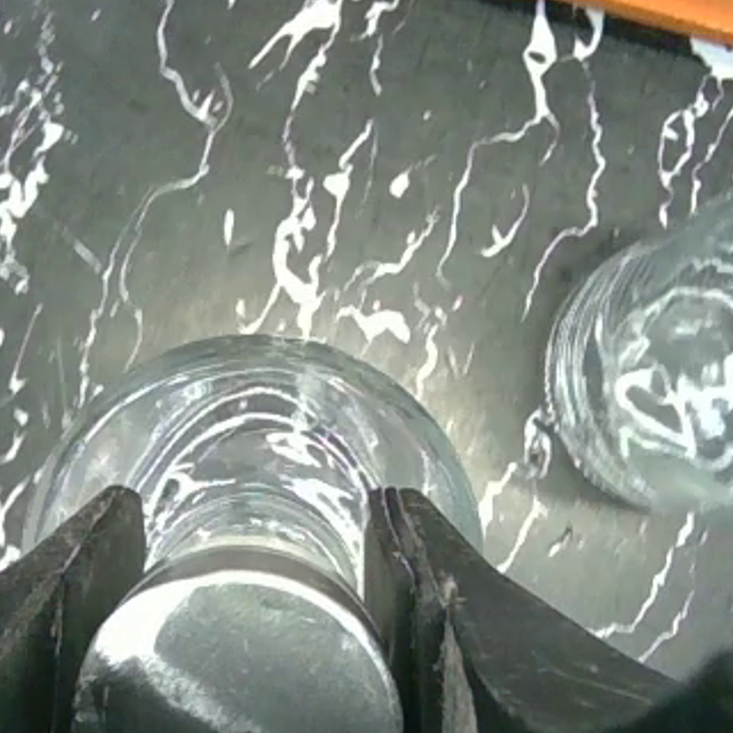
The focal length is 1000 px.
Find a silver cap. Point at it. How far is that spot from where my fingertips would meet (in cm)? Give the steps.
Where the fingertips would meet: at (258, 510), depth ≈ 14.9 cm
Silver cap: at (239, 713), depth ≈ 9.4 cm
Ahead = object depth − fingertip depth = 9.4 − 14.9 = -5.5 cm
Right of the fingertips ≈ 0.1 cm
Down from the fingertips ≈ 1.3 cm
Straight-line distance = √(ahead² + right² + down²) = √((-5.5)² + 0.1² + 1.3²) = 5.7 cm
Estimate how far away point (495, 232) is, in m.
0.338
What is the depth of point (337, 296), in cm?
33.5
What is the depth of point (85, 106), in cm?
33.6
